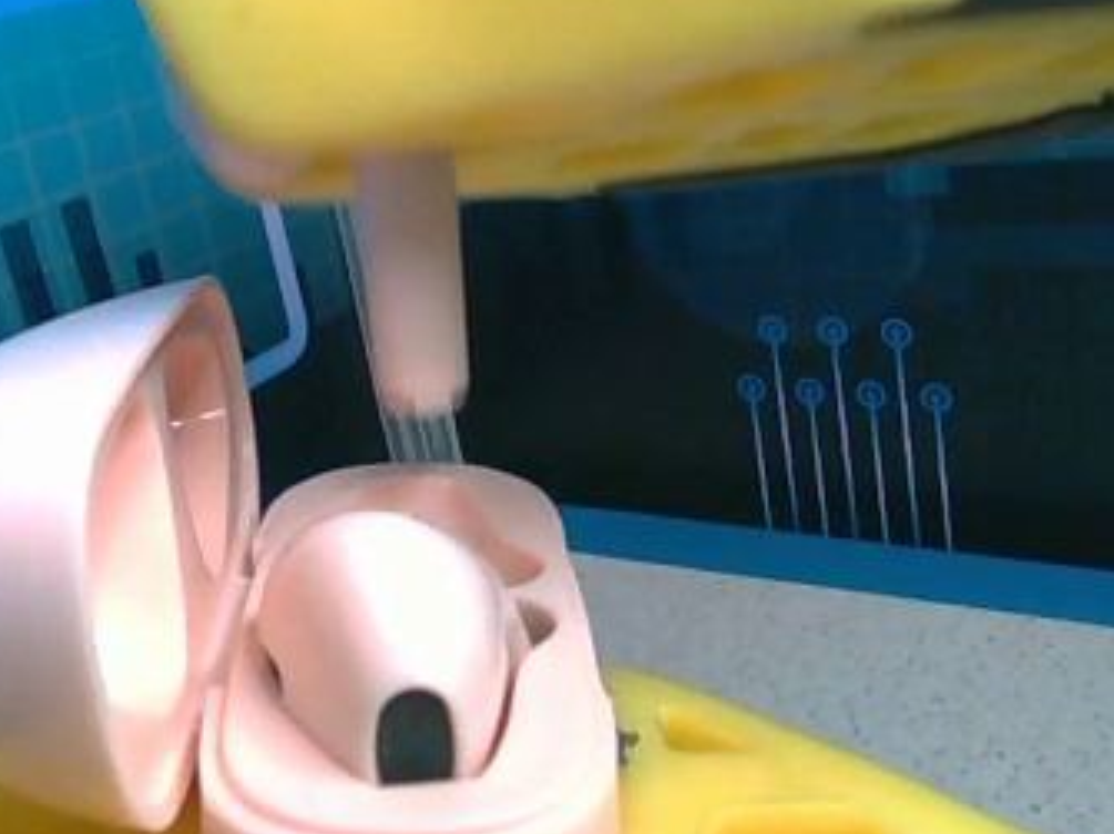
> What width must the gripper clear to close on the pink earbud? Roughly is fine.
12 mm
> Tell me how far into the scene the pale pink charging case sits, measured from the camera. Roughly is fine.
54 mm
